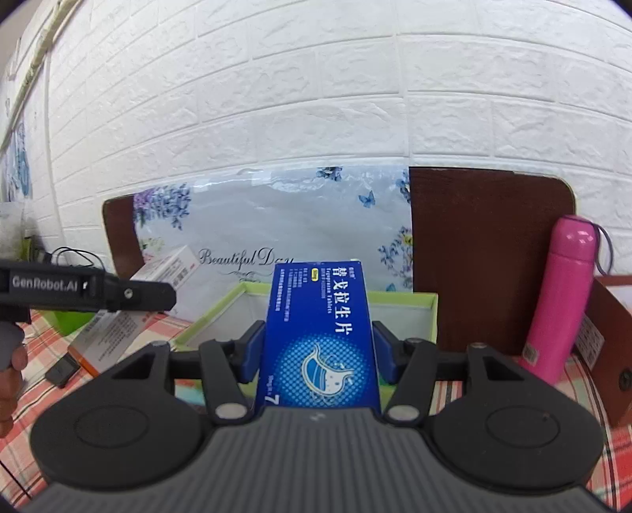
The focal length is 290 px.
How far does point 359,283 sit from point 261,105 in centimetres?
31.8

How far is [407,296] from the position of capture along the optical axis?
346 millimetres

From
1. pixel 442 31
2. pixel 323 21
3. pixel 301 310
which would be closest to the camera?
pixel 301 310

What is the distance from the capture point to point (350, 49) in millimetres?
292

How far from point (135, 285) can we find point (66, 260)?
0.97 meters

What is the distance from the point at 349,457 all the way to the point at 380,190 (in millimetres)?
308

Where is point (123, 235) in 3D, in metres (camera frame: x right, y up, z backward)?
(-0.411, 0.047, -0.526)

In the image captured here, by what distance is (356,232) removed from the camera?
0.35 meters

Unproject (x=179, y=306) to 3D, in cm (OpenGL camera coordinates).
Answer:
(-26.9, -9.5, -52.3)

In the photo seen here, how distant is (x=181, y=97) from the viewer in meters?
0.39

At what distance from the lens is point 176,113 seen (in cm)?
40.3

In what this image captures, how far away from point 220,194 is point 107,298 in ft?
1.02

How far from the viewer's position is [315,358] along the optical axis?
11.5 centimetres

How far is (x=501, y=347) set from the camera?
0.33 metres

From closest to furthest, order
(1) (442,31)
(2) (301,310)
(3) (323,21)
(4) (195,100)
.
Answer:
1. (2) (301,310)
2. (1) (442,31)
3. (3) (323,21)
4. (4) (195,100)

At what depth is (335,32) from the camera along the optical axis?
28.7 cm

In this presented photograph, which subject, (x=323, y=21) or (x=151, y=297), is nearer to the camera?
(x=151, y=297)

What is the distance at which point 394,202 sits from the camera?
32.3cm

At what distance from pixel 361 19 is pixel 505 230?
1.012 ft

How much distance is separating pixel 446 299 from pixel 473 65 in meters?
0.29

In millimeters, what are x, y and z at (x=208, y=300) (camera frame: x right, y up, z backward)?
(-189, -76, -484)

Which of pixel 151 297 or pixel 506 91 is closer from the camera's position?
pixel 151 297

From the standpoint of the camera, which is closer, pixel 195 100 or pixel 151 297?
pixel 151 297
